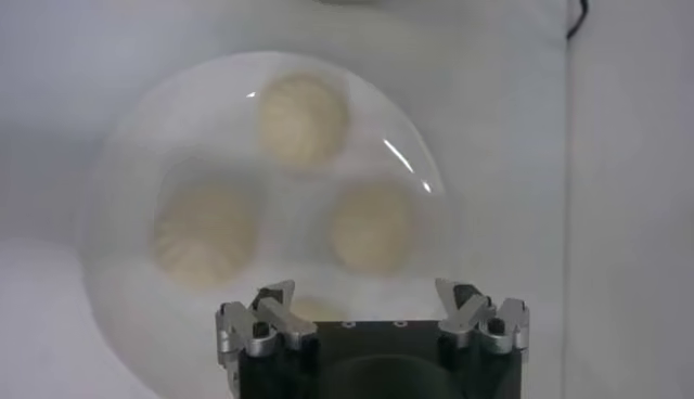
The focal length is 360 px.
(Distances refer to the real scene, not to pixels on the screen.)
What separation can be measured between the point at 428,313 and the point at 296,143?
0.212 meters

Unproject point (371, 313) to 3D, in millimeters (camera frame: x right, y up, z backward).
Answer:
(19, -105, -344)

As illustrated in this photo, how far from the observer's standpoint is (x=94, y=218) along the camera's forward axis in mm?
279

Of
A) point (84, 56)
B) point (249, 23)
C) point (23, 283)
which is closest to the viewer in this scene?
point (23, 283)

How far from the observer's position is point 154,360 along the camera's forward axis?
0.287 meters

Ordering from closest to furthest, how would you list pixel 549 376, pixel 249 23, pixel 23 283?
pixel 23 283
pixel 249 23
pixel 549 376

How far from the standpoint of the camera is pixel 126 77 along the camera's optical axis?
11.90 inches

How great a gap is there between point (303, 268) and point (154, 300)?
124mm

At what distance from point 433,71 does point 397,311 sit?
257mm

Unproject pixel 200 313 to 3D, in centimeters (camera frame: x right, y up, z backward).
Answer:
(-12.6, -9.2, -30.0)

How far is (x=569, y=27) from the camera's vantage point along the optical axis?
1.492 ft

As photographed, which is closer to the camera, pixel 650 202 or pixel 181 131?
pixel 181 131

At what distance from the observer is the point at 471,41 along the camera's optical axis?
410mm

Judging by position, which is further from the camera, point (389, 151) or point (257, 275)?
point (389, 151)

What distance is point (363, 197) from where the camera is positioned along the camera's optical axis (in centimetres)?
35.1

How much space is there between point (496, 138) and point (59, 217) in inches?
16.64

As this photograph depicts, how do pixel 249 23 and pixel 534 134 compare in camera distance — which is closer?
pixel 249 23

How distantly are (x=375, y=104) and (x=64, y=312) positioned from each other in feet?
1.028

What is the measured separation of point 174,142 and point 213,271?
11.3 centimetres

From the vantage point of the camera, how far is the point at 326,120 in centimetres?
34.3

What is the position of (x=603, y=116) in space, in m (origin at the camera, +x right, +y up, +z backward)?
(0.283, 0.098, -0.399)

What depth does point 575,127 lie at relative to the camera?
436 mm

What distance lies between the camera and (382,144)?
1.175 feet
